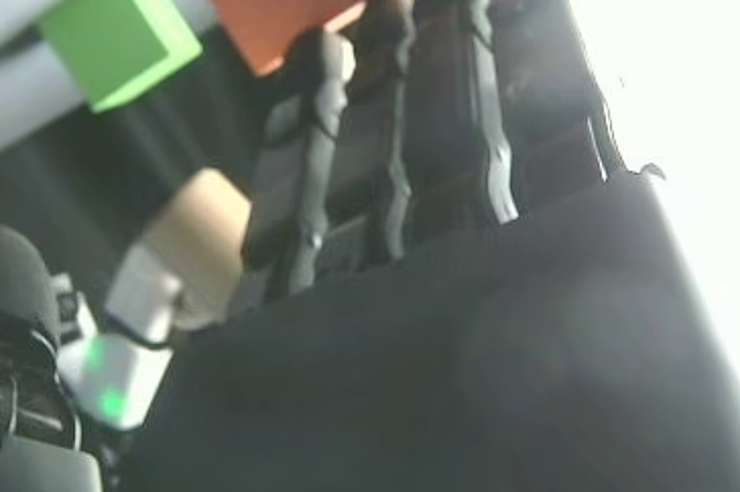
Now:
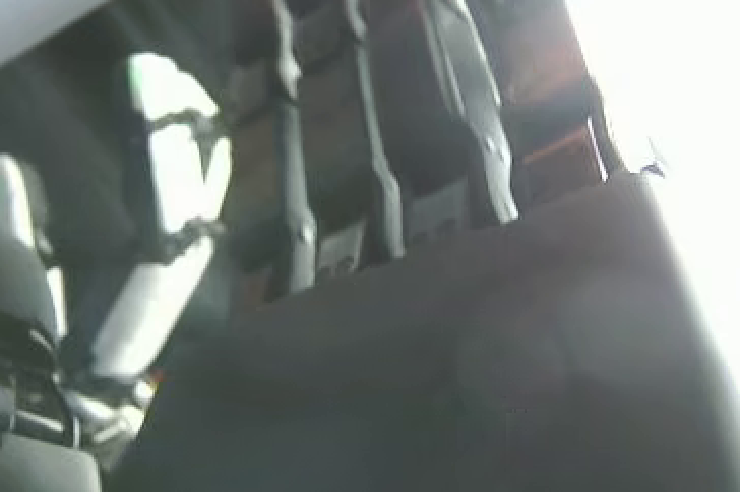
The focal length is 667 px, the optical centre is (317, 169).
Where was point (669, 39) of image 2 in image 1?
[646, 150]
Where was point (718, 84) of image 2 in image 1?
[691, 193]
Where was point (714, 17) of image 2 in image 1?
[688, 134]
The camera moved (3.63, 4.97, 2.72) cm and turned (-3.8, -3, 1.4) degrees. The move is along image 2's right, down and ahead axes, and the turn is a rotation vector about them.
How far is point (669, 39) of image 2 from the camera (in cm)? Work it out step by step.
In image 1: (646, 150)
Lens distortion: small
Without the rotation = (646, 150) rotated by (3.8, 3, -1.4) degrees = (691, 96)
Shift in y = 96 - 39 = 57 px
Pixels from centre = 96 - 169 = -73 px
Depth = (focal length * move down - pixels from centre * move ahead) / shift = (667 * 4.97 - (-73) * 2.72) / 57 = (3314.99 - (-198.56)) / 57 = 3513.55 / 57 = 61.6 cm
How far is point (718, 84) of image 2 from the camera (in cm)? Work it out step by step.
In image 1: (691, 193)
Lens distortion: small
Without the rotation = (691, 193) rotated by (3.8, 3, -1.4) degrees = (738, 139)
Shift in y = 139 - 84 = 55 px
Pixels from centre = 139 - 169 = -30 px
Depth = (focal length * move down - pixels from centre * move ahead) / shift = (667 * 4.97 - (-30) * 2.72) / 55 = (3314.99 - (-81.6)) / 55 = 3396.59 / 55 = 61.8 cm
